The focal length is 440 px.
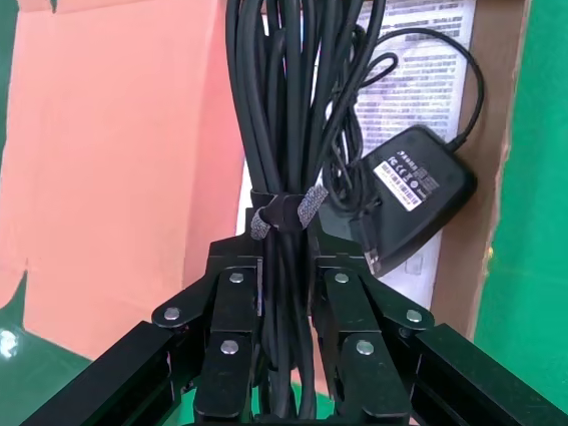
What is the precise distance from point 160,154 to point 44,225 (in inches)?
5.91

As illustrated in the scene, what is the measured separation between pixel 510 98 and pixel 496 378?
0.546ft

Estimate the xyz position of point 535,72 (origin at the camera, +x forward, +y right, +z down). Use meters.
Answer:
(0.215, 0.120, -0.067)

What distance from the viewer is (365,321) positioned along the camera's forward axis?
0.342 feet

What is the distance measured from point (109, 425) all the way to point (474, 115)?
0.697 ft

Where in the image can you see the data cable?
(293,119)

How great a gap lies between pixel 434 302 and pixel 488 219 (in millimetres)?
52

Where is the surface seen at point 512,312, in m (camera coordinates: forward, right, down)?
(0.223, 0.113, 0.049)

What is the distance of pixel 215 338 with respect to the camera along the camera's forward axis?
0.319 ft

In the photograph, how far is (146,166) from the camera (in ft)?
0.990

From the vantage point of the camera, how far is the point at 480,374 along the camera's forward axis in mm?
92

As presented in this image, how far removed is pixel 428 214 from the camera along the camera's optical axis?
21.7cm

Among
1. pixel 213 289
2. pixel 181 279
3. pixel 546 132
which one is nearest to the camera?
pixel 213 289

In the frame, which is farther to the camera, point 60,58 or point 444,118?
point 60,58

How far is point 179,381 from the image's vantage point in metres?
0.105

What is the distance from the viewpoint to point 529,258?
21.8 centimetres

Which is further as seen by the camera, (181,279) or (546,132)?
(181,279)

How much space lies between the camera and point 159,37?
0.296 m
